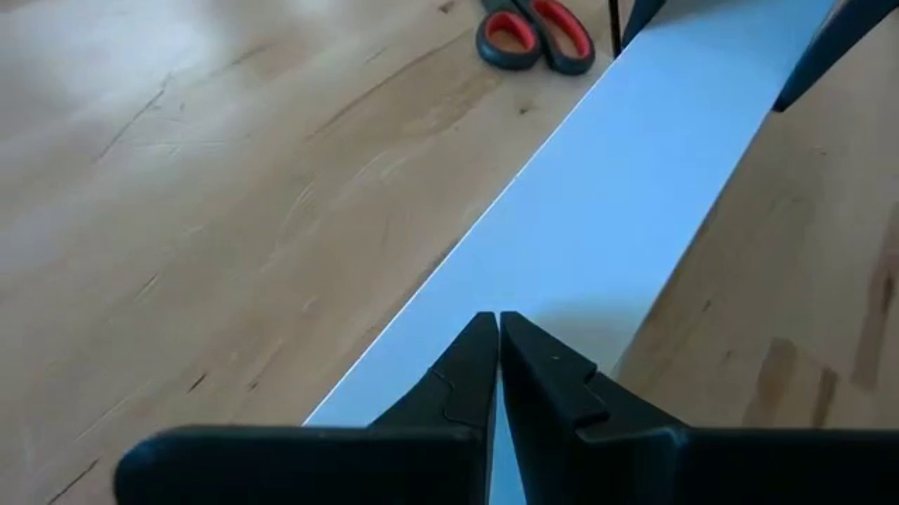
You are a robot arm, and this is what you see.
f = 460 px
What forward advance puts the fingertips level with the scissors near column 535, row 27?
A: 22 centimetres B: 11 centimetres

A

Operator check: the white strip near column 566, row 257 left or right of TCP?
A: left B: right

B

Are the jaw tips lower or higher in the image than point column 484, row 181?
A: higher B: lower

B

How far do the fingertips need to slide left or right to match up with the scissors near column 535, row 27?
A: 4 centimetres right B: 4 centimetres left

A

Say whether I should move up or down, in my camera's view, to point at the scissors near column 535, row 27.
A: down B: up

B

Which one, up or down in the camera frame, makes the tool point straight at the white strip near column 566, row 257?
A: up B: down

A

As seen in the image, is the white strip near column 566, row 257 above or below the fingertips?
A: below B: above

B

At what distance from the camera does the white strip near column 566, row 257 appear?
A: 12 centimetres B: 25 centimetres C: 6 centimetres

A

